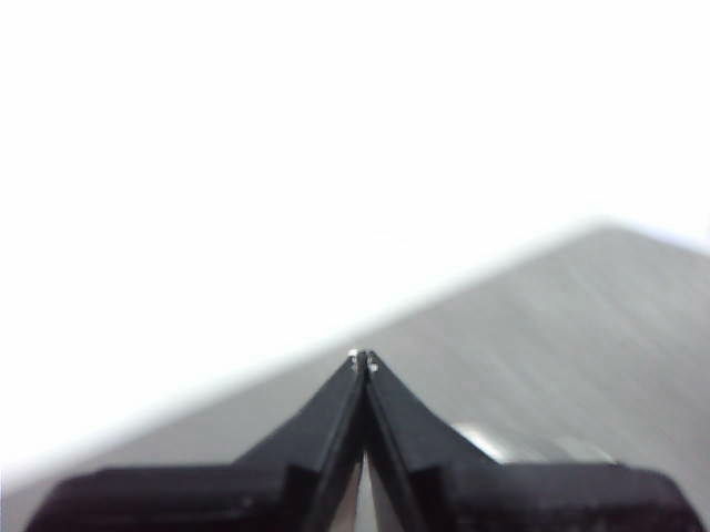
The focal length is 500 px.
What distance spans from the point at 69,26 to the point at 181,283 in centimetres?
37.3

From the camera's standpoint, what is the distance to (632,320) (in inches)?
32.09

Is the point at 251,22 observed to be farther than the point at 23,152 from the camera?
Yes

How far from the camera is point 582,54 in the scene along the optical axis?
2.971ft

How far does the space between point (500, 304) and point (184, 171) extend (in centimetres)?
57.5

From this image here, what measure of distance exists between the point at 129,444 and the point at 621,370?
0.705 meters

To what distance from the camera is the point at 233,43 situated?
0.638 meters

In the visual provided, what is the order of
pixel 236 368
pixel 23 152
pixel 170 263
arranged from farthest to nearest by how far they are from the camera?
pixel 236 368 → pixel 170 263 → pixel 23 152

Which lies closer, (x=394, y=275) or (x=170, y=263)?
(x=170, y=263)

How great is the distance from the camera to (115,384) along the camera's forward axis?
30.71 inches

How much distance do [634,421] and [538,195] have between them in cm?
59.3

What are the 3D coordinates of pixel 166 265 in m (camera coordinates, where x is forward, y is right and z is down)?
(0.763, -0.296, -0.002)

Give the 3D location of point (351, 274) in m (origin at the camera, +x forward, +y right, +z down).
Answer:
(0.947, -0.023, 0.015)

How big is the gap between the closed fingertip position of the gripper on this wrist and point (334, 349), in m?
0.736

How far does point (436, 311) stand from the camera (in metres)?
0.917

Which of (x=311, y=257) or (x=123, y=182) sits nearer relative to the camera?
(x=123, y=182)

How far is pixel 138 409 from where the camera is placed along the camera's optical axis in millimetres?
784

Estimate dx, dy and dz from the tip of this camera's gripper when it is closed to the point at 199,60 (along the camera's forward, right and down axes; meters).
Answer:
(0.494, -0.203, -0.283)

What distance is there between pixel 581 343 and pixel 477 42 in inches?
20.08

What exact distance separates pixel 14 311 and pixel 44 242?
4.28 inches

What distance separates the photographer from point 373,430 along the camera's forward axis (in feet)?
0.348

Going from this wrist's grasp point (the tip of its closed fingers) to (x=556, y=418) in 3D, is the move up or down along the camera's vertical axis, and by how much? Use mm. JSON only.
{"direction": "down", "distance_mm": 170}

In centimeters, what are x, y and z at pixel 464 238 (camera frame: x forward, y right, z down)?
(105.2, 21.1, -5.8)

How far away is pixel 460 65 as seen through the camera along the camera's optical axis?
2.739 feet

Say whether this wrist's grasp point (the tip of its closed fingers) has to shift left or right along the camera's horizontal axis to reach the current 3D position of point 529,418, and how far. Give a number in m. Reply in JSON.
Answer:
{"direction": "right", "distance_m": 0.217}

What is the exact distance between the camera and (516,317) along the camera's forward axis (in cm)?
86.7

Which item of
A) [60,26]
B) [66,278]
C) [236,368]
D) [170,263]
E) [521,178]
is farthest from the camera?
[521,178]
